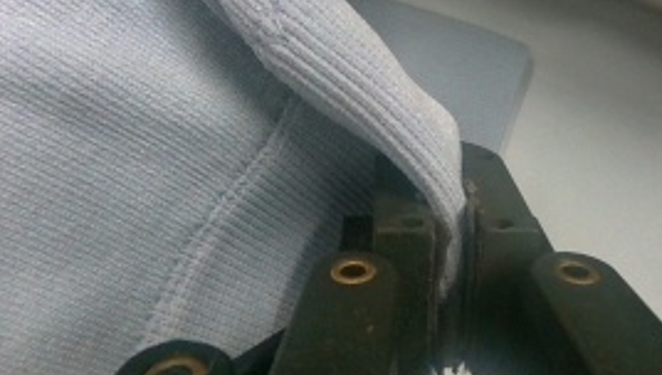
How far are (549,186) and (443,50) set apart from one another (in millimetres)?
55

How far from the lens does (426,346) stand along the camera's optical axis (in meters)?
0.080

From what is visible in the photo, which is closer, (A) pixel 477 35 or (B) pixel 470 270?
(B) pixel 470 270

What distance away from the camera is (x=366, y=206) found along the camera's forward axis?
12.6 cm

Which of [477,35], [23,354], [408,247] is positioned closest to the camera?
[408,247]

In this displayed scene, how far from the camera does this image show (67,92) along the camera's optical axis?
0.123 metres

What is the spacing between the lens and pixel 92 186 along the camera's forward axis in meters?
0.124

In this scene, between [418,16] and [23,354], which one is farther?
[418,16]

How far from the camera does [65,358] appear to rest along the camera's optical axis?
115 mm

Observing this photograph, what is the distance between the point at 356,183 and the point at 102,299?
6.0cm

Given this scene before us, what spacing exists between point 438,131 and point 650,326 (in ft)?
0.159

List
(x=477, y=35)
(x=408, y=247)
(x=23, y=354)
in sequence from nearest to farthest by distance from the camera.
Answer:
(x=408, y=247) → (x=23, y=354) → (x=477, y=35)

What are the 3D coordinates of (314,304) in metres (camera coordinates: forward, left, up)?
(0.068, 0.002, -0.015)

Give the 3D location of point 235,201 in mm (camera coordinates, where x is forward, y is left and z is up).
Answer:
(126, 21, -3)

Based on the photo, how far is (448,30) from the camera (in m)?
0.172

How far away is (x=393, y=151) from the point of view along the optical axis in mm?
93

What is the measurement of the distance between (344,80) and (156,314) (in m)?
0.066

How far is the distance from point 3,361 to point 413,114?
0.093 meters

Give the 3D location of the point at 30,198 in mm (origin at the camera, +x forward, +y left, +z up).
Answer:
(122, 64, -2)

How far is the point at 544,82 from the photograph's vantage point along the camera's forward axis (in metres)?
0.174

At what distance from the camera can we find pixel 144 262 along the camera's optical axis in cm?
12.3

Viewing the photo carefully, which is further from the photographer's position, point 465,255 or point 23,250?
point 23,250
